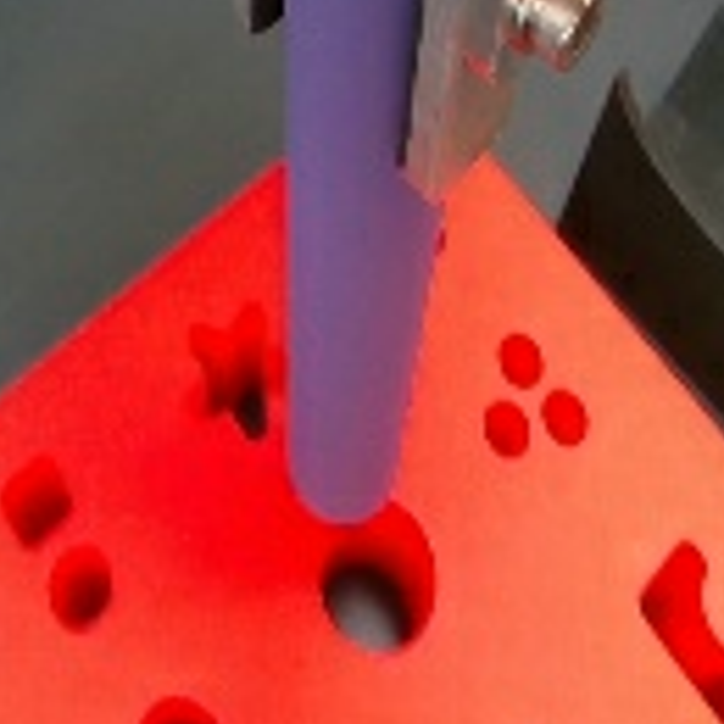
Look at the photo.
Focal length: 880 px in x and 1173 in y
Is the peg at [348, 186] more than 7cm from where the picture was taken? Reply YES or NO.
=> YES
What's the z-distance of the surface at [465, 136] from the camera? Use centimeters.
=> The surface at [465, 136] sits about 14.1cm away.
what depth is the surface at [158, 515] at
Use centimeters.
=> It's roughly 26.6cm from the lens.
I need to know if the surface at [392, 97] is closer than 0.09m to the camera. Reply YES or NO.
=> NO
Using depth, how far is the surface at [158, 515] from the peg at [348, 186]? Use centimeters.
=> They're about 13.2cm apart.
